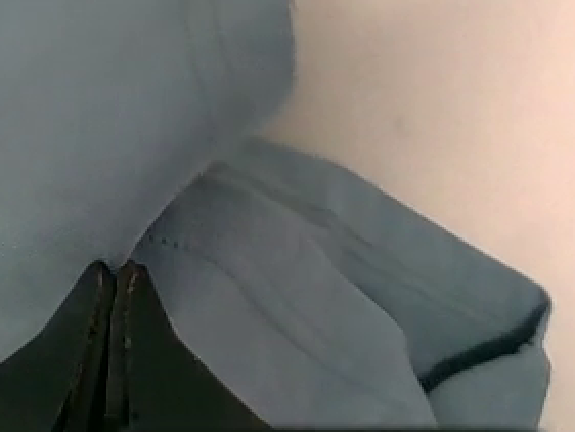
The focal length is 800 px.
distance from the surface at (365,291) to the surface at (490,318) (centimeters)? 4.5
What is the distance between the camera and the surface at (11,125) (centimeters)? 23.4
Checking: how far is the surface at (82,115) from my camera right now (centimeters)? 23.7
In this picture, how far from the camera is the surface at (105,228) (centimeters)? 24.4
Is the surface at (365,291) less than 12 centimeters away from where the picture was taken? (Y/N) N
Depth reading at the surface at (490,318) (centimeters)? 28.4
Given 10 centimeters, is the surface at (469,7) nearer the camera than that? (Y/N) N
Find the distance between the surface at (82,115) and the surface at (105,228). Give it in centimeters. 3.6
